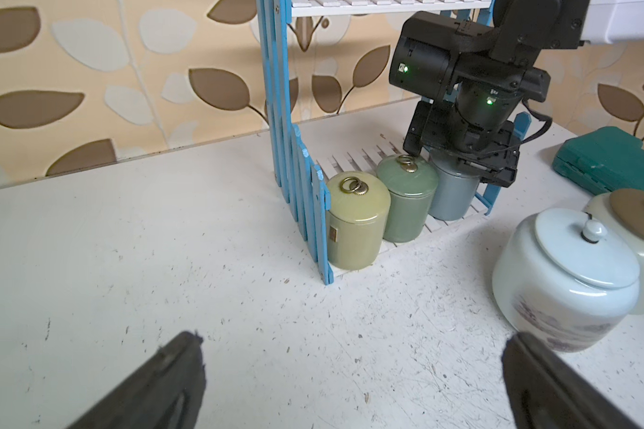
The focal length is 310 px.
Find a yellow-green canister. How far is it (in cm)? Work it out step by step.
Location: (359, 193)
Opposite edges: (327, 220), (386, 221)
Size in pixels = √((386 - 327)² + (221 - 220)²) = 59 px
Physical size ≈ 6.6 cm
Distance from the camera = focal length × physical size / size in pixels = 310 × 6.6 / 59 = 34.7 cm
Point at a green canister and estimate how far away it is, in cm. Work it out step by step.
Location: (406, 173)
Opposite edges: (405, 154), (414, 238)
Size in pixels = √((414 - 405)² + (238 - 154)²) = 84 px
Physical size ≈ 10.7 cm
Distance from the camera = focal length × physical size / size in pixels = 310 × 10.7 / 84 = 39.5 cm
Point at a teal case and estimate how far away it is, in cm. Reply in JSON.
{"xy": [603, 160], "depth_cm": 56.5}
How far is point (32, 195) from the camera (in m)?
0.454
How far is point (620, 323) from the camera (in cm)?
38.9
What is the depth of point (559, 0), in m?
0.234
